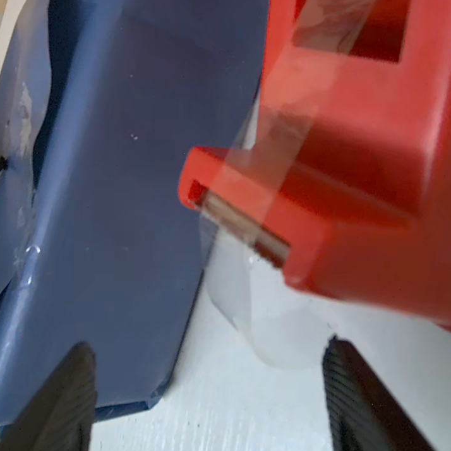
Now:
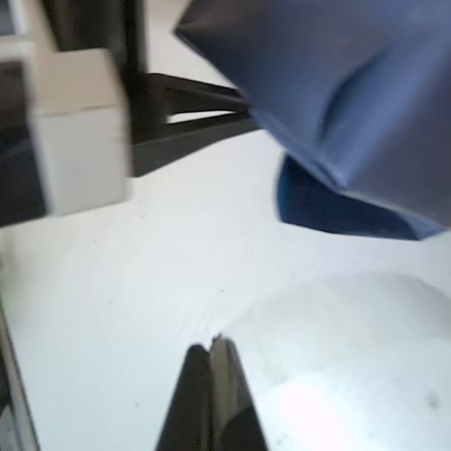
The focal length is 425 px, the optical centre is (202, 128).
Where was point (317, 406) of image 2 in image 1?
out of view
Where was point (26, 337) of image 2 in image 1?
out of view
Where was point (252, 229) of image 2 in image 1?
hidden
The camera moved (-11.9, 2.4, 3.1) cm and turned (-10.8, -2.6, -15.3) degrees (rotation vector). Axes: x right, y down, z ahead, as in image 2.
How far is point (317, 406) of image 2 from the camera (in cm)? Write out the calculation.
Match in image 1: out of view, so can't triangulate
Depth by eye: about 17.7 cm
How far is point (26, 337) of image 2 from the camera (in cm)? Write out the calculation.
Match in image 1: out of view, so can't triangulate
Depth by eye: about 37.1 cm
